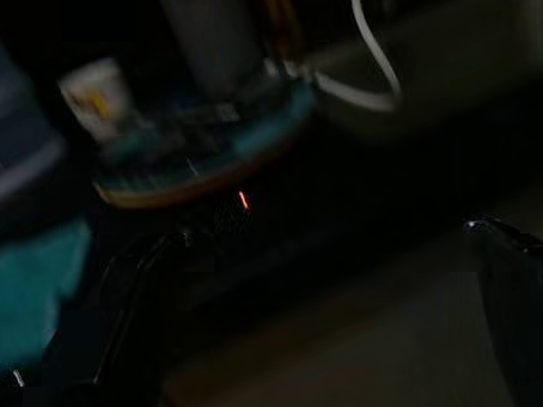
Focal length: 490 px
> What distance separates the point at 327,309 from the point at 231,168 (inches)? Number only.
5
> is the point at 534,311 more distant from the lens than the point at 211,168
no
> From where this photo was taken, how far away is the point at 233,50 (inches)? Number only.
26
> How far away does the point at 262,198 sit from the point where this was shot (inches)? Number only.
14
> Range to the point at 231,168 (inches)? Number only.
15
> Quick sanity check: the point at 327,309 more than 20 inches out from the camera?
no
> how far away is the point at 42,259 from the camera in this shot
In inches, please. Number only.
15
